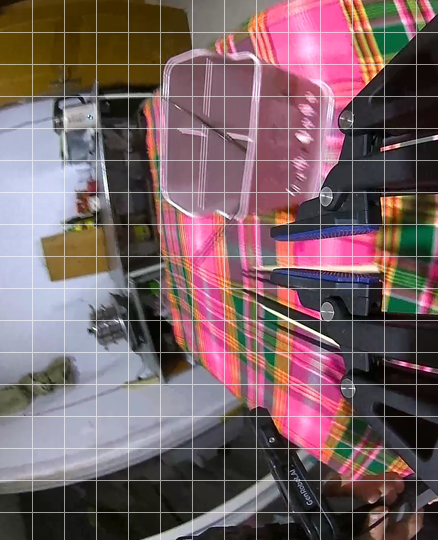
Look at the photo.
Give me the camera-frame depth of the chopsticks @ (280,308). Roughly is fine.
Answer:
Its depth is about 36 centimetres.
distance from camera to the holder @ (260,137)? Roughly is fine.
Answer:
Around 17 centimetres.
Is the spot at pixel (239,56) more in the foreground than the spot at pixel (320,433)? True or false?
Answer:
True.
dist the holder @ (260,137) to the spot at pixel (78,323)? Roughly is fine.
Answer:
That's roughly 180 centimetres.
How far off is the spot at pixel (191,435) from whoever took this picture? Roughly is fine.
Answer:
That's 129 centimetres.
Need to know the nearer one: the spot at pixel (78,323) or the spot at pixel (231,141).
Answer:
The nearer one is the spot at pixel (231,141).
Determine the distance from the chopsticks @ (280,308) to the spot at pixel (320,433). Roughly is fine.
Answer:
Best guess: 26 centimetres.
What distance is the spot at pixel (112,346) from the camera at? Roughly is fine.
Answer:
Looks like 171 centimetres.
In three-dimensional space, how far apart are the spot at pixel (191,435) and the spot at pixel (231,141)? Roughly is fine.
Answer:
roughly 159 centimetres
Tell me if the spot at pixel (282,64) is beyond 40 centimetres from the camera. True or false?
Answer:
False.
